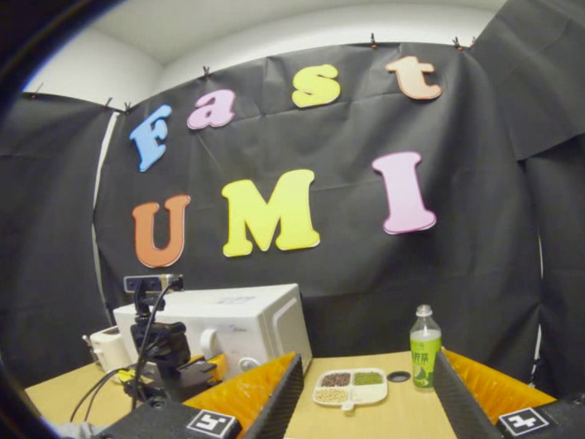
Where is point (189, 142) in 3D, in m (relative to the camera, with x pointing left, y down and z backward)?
(0.439, -0.361, -1.000)

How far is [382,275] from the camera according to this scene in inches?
28.23

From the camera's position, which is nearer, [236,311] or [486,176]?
[236,311]

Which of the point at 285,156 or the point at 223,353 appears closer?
the point at 223,353

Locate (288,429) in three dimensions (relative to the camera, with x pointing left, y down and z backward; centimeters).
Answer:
(4.2, 43.0, -34.5)

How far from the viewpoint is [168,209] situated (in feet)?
3.169

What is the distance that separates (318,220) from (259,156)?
1.128 ft

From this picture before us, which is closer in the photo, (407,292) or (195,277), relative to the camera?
(407,292)

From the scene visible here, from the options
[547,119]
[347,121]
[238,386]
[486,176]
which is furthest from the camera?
[347,121]

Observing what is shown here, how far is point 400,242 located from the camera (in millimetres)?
716

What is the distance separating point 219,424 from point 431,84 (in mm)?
1114

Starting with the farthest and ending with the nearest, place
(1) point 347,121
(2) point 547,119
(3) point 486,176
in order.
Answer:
(1) point 347,121
(3) point 486,176
(2) point 547,119

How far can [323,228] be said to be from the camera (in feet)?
2.645

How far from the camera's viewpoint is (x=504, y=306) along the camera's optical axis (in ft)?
1.847

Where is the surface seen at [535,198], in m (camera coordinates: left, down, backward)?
(-0.701, -0.104, -0.537)

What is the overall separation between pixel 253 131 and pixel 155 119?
55.4 cm

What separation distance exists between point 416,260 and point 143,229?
101.4 centimetres

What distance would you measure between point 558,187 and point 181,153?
130.0 centimetres

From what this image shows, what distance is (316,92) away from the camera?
91.4 cm

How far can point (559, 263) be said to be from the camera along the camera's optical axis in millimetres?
428

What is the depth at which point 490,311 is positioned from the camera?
1.905ft

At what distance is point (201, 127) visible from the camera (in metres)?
0.997

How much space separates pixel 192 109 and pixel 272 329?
1051 millimetres
